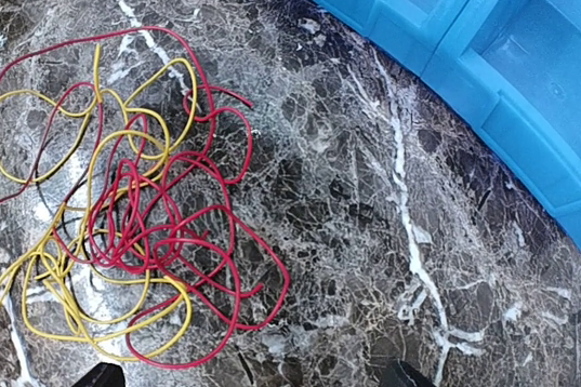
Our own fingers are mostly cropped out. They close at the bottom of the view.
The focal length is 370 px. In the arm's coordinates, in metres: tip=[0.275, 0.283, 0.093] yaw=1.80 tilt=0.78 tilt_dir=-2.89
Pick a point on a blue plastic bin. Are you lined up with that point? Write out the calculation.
Blue plastic bin: at (406, 21)
Going straight down, the gripper lands at: (256, 357)
Error right in the picture ≈ 0.081 m
Error up in the picture ≈ 0.159 m
Picture right, in the arm's axes = (cos(yaw), sin(yaw)) = (cos(1.80), sin(1.80)) = (-0.227, 0.974)
Picture up, in the arm's axes = (-sin(yaw), cos(yaw)) = (-0.974, -0.227)
Move = error right * picture right + error up * picture up = 0.081 * (-0.227, 0.974) + 0.159 * (-0.974, -0.227) = (-0.173, 0.043) m
New position = tip + move = (0.275, 0.283) + (-0.173, 0.043) = (0.102, 0.326) m
Length of the move = sqrt((-0.173)^2 + 0.043^2) = 0.178 m
Lined up (within 0.02 m)? 0.178 >= 0.02, so no
